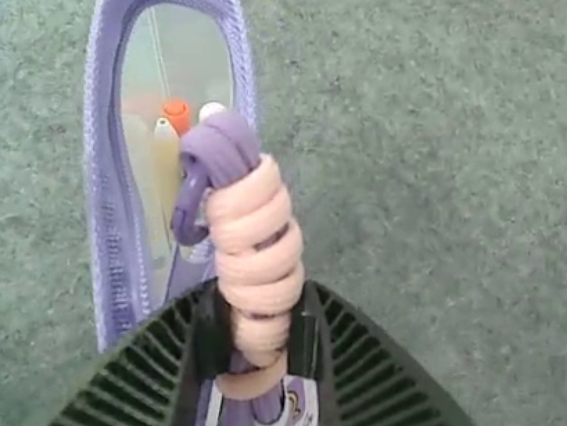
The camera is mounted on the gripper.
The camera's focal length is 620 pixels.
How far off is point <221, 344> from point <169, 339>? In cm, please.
1.5 centimetres
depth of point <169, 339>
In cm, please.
11.4 centimetres
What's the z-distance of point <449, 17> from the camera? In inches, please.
16.0 inches
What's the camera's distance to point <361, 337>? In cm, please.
11.6 centimetres
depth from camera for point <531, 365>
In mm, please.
346 millimetres
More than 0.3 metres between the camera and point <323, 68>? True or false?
true
